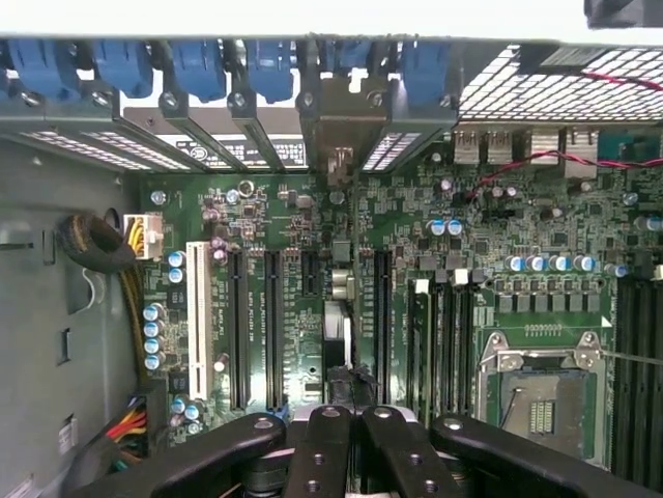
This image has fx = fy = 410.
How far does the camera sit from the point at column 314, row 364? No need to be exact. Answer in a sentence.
From the look of it, the point at column 314, row 364 is 235 millimeters from the camera.

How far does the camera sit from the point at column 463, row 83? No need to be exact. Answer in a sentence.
From the look of it, the point at column 463, row 83 is 123 millimeters from the camera.

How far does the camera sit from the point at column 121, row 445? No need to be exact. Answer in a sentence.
From the look of it, the point at column 121, row 445 is 194 millimeters from the camera.

